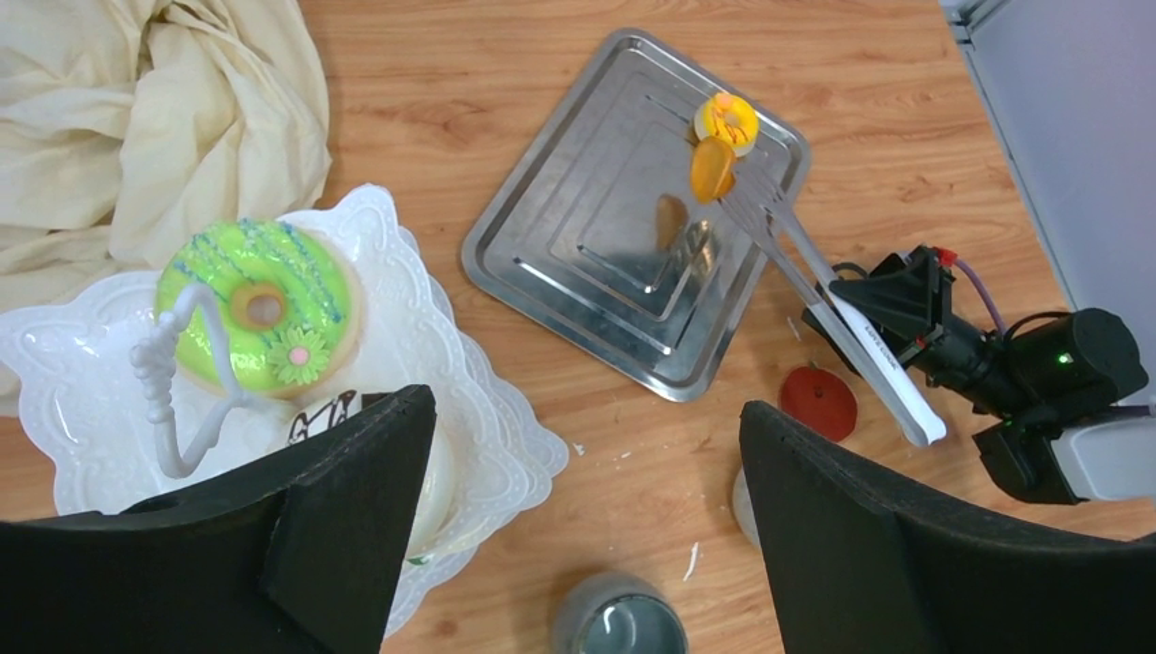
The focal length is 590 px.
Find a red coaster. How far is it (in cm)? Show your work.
Location: (817, 398)
Edge pixels: (785, 379), (855, 421)
Apparent size = sqrt((855 - 785)^2 + (421 - 379)^2) = 82 px
Actual size: about 8.3 cm
Distance = focal length * actual size / apparent size = 590 * 8.3 / 82 = 59.7 cm
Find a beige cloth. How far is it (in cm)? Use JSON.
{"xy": [166, 101], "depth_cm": 39.8}
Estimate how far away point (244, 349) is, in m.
0.205
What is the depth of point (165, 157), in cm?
39.8
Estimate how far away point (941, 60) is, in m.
0.755
